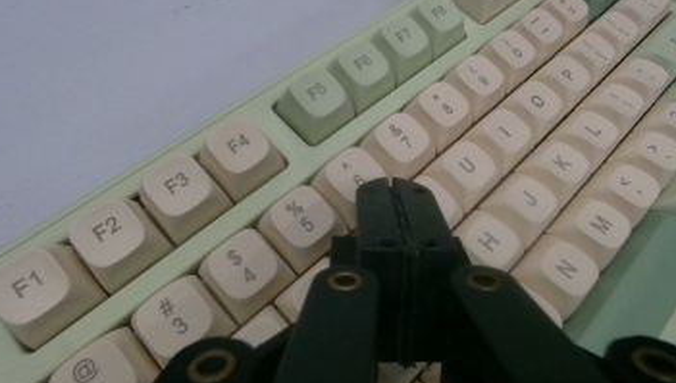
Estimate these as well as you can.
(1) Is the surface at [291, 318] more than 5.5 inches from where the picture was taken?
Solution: No.
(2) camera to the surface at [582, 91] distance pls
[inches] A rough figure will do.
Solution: 6
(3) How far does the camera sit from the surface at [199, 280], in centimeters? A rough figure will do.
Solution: 10
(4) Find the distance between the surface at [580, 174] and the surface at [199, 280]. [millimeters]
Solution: 112
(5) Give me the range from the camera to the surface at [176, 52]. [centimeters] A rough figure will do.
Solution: 18
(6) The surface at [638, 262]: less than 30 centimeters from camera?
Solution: Yes.
